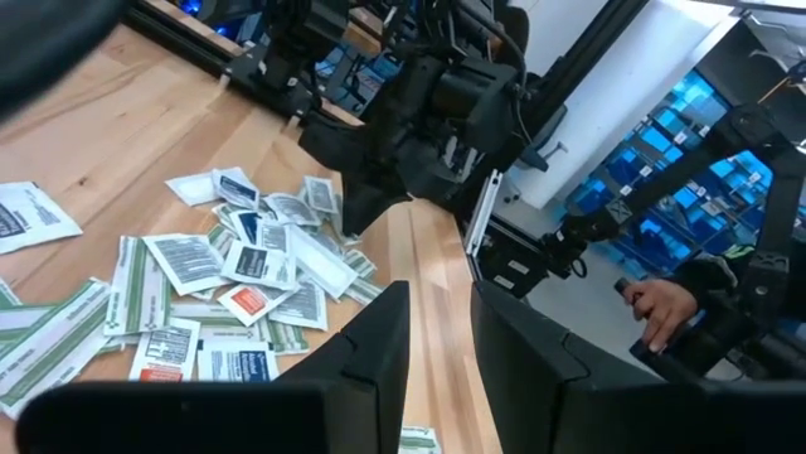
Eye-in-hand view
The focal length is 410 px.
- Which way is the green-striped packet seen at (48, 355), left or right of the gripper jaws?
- left
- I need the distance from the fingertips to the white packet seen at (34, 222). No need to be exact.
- about 29 centimeters
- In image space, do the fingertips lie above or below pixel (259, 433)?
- above
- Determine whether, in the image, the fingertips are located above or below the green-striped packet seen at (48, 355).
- above
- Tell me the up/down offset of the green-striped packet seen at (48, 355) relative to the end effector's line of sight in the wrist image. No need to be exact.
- down: 8 centimeters
